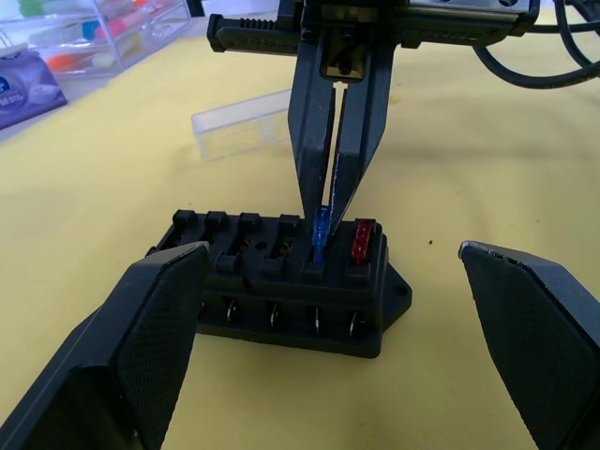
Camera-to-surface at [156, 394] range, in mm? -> 68 millimetres
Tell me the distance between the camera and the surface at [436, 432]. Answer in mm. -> 109 millimetres
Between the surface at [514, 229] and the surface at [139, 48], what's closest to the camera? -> The surface at [514, 229]
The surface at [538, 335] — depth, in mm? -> 69 millimetres
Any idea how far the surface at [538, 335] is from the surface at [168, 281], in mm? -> 73 millimetres
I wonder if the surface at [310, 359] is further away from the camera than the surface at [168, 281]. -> Yes
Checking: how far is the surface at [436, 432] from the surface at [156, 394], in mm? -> 85 millimetres
